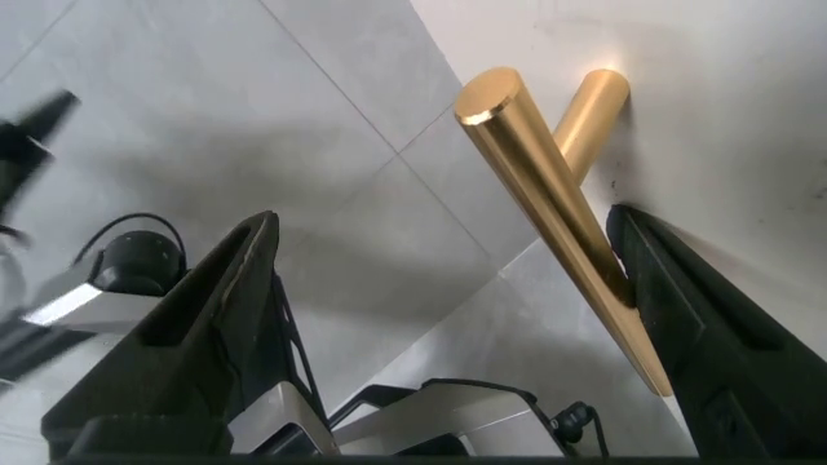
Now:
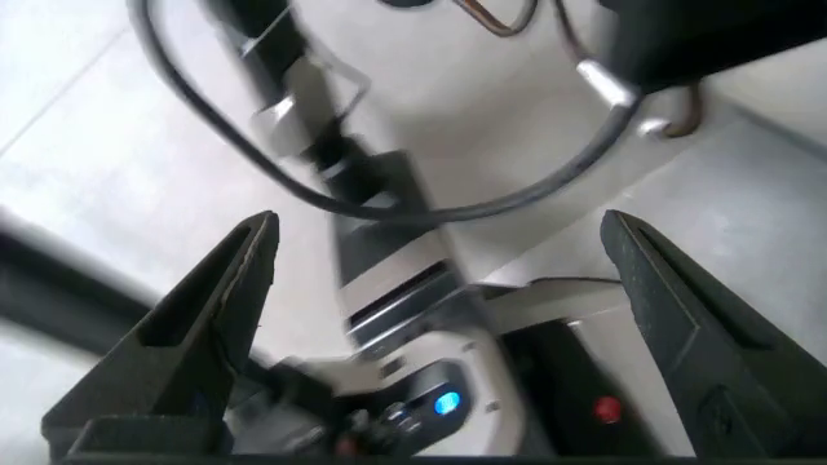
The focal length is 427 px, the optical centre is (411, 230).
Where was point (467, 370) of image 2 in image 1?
out of view
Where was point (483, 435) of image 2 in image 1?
out of view
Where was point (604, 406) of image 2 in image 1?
out of view
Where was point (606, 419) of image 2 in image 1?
out of view
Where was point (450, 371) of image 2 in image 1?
out of view
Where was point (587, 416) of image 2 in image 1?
out of view
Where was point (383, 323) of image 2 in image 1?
out of view
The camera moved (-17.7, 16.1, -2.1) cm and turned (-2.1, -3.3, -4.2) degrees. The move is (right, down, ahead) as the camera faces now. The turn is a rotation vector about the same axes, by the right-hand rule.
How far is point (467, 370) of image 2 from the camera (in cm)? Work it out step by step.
In image 1: out of view, so can't triangulate
Estimated depth ~ 39.5 cm
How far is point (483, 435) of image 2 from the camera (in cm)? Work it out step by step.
In image 1: out of view, so can't triangulate
Estimated depth ~ 35.2 cm
